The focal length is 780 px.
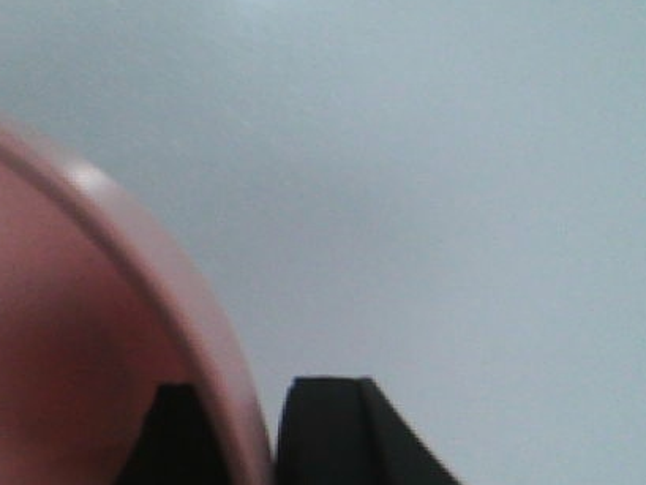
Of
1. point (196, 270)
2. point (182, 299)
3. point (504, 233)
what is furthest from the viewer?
point (504, 233)

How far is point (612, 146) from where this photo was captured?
12.98 inches

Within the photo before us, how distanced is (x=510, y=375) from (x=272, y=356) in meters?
0.091

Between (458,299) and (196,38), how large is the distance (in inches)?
5.88

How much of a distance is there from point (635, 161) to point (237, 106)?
0.533 ft

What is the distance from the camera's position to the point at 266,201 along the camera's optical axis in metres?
0.307

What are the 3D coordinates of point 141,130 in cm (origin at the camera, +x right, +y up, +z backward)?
(-7.3, 4.5, -30.7)

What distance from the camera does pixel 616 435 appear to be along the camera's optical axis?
0.307 m

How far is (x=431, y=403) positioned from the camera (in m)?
0.300

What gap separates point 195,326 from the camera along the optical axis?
21.0 centimetres

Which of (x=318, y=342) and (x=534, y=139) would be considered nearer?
(x=318, y=342)

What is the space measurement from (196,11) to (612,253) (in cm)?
19.4

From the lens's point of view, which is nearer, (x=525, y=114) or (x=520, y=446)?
(x=520, y=446)

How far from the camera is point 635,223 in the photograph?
0.324m

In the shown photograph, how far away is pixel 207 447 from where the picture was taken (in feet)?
0.317

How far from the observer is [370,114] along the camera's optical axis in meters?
0.320

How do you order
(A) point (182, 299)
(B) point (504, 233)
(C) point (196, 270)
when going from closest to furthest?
(A) point (182, 299)
(C) point (196, 270)
(B) point (504, 233)

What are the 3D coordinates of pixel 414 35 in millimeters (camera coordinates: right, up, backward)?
(38, 86, -329)

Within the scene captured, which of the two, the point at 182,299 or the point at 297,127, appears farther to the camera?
the point at 297,127

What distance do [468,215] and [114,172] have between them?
14.2cm

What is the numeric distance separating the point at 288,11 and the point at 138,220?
11.2 centimetres

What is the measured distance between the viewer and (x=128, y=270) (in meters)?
0.150

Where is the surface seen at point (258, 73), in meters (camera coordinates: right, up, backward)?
(-0.027, 0.070, -0.318)
